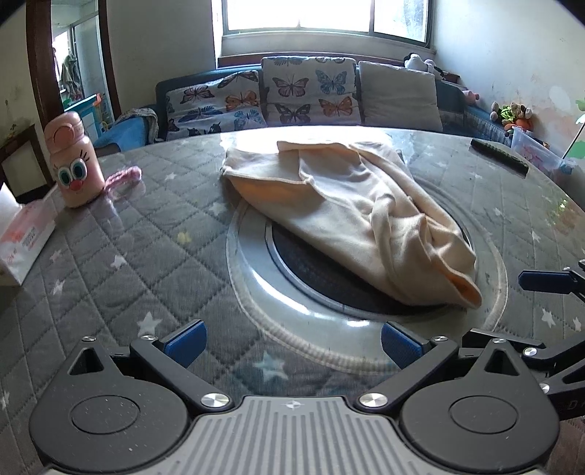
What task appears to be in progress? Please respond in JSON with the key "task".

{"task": "handling or folding a cloth on a table"}

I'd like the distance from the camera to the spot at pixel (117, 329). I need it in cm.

19.1 cm

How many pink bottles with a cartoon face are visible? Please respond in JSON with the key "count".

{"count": 1}

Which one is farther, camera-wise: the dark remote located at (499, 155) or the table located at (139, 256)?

the dark remote

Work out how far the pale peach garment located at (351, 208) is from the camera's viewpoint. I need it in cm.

27.9 cm

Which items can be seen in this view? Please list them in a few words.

Cloth, pink bottle, hair tie, dark remote, cushions, sofa, window

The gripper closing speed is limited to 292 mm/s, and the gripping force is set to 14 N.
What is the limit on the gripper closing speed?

The gripper closing speed is limited to 292 mm/s.

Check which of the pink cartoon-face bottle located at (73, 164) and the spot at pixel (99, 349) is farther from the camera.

the pink cartoon-face bottle located at (73, 164)

